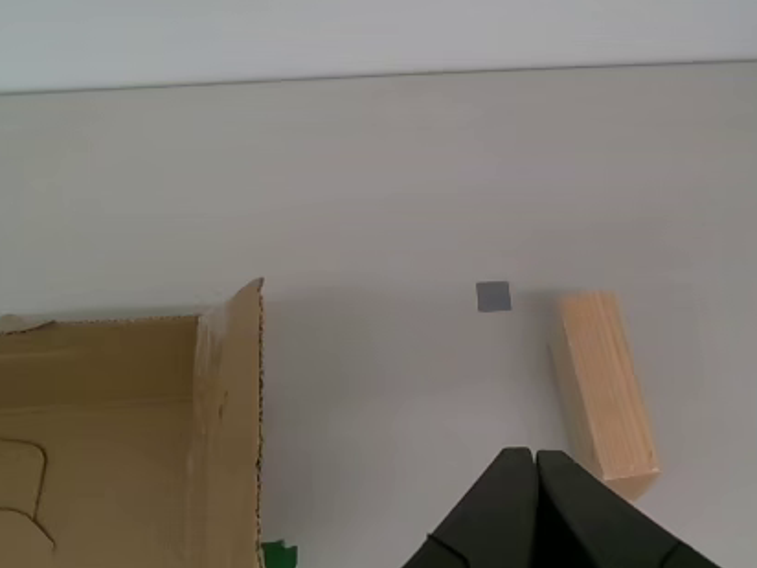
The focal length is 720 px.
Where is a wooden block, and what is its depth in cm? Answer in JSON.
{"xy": [607, 418], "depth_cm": 41.9}
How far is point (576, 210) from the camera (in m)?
0.57
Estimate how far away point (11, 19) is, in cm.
54.5
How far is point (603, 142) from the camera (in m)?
0.60
